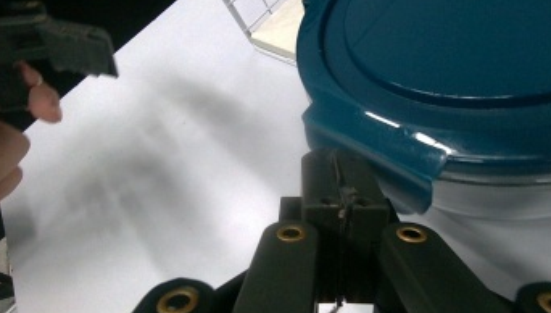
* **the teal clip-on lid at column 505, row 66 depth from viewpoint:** 0.08 m
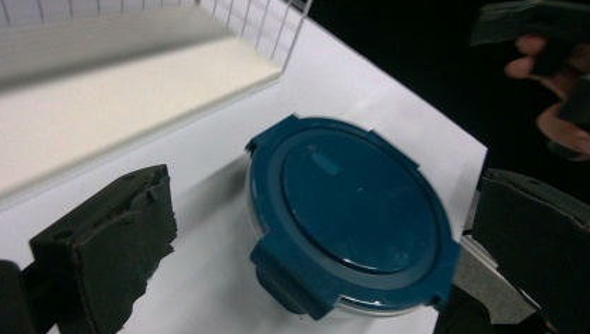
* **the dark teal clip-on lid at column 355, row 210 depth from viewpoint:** 0.19 m
